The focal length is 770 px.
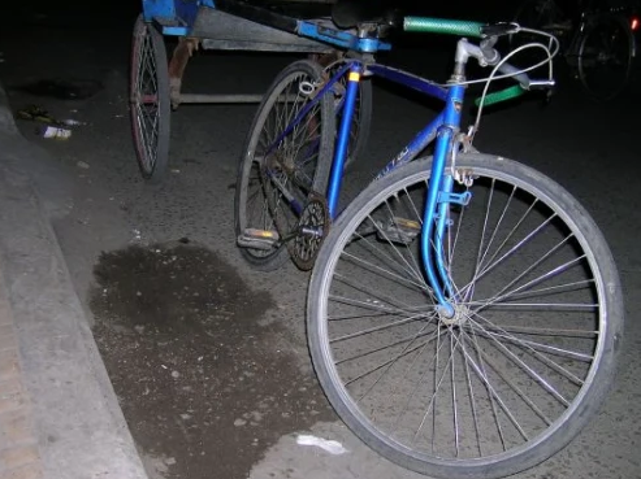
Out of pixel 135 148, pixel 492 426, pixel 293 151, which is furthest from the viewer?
pixel 135 148

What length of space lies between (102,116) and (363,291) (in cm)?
369

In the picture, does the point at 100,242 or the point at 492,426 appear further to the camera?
the point at 100,242

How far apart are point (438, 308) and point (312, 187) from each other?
933mm

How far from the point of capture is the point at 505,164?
2.37 m

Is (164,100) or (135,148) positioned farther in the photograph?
(135,148)

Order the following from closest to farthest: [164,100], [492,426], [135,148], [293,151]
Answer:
[492,426]
[293,151]
[164,100]
[135,148]

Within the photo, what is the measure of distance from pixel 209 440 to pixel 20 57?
6959 millimetres

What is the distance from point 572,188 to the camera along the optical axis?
5367mm

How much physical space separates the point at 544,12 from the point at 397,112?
9.66 feet

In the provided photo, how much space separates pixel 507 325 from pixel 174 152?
2979mm

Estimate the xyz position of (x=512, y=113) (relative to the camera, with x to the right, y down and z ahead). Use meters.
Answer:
(1.86, -1.22, 7.37)

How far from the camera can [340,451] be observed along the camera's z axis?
2.75 m

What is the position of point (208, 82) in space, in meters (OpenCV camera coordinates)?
(-1.15, -1.62, 7.85)

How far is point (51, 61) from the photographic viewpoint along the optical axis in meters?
8.34

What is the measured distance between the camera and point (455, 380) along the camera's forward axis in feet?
10.5

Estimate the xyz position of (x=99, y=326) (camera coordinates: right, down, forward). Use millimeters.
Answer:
(-963, 377, 3384)

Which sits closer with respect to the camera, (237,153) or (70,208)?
(70,208)

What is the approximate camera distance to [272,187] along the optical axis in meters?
3.81

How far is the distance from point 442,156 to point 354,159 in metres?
2.60

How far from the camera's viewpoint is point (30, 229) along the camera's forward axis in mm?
3869

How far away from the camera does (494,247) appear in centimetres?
451

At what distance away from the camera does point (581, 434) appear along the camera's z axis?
294 centimetres
